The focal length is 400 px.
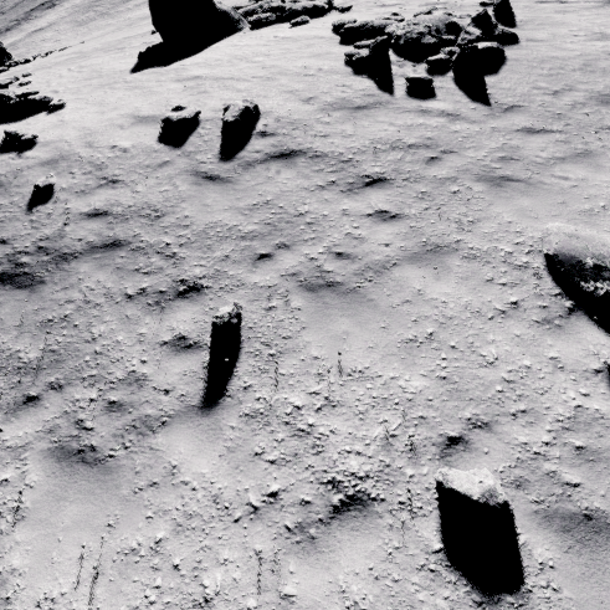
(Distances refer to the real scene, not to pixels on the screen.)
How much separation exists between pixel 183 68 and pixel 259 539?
553 inches

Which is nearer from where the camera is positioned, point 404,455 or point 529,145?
point 404,455

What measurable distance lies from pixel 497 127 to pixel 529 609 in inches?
341

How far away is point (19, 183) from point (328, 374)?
29.2 feet

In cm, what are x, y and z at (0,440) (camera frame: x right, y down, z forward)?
(-425, 188, 546)

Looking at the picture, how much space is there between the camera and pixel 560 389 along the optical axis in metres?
5.03

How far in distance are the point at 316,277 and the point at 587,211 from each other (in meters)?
4.85

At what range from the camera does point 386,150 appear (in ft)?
28.1

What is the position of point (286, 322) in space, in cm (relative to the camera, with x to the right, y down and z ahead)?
(-29, 26, 608)

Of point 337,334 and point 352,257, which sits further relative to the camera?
point 352,257

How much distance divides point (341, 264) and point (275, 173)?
301 centimetres

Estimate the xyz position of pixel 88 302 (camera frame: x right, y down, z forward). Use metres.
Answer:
(-3.76, -0.05, 6.77)

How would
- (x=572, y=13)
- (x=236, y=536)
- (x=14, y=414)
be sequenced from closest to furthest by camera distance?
(x=236, y=536) → (x=14, y=414) → (x=572, y=13)

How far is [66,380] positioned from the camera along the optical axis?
593 cm

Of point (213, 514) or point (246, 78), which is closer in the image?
point (213, 514)

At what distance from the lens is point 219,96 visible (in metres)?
10.9

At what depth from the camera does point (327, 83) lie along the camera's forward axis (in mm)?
10842

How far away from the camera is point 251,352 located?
5840 mm

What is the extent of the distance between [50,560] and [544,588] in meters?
5.12

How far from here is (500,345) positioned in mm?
5440

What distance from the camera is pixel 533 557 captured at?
159 inches

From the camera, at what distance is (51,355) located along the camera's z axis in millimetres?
6217

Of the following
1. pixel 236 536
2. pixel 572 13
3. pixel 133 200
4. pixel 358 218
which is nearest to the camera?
pixel 236 536
